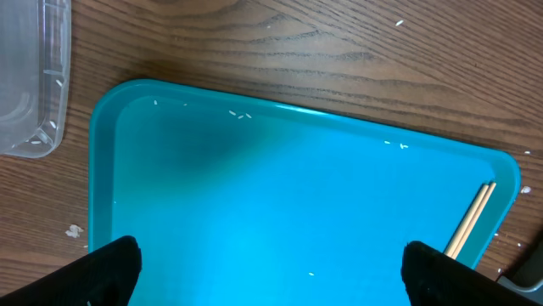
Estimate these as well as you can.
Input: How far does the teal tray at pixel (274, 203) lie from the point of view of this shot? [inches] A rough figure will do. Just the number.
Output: 11
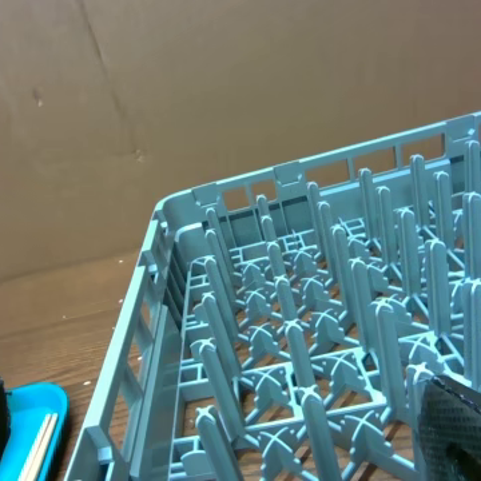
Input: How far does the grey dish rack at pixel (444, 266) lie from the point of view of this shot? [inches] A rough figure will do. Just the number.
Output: 13
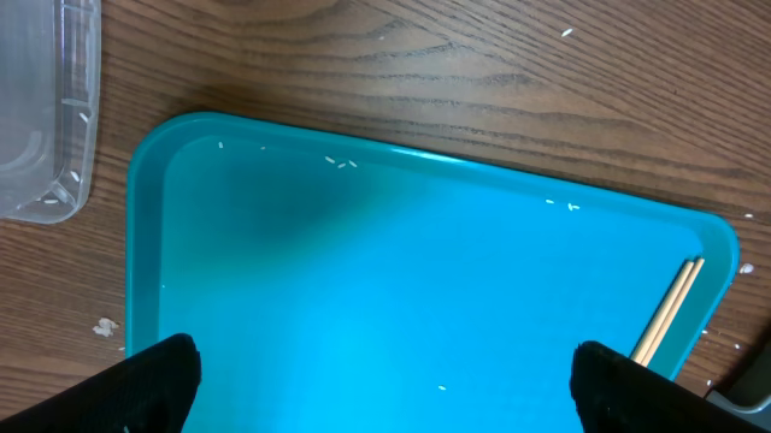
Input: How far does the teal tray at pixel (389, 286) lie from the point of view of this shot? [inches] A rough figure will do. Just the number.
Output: 11
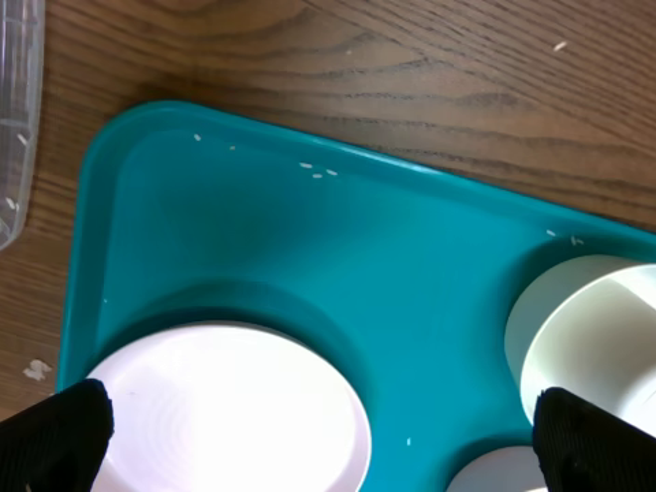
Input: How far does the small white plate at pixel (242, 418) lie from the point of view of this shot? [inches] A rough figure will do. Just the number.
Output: 11
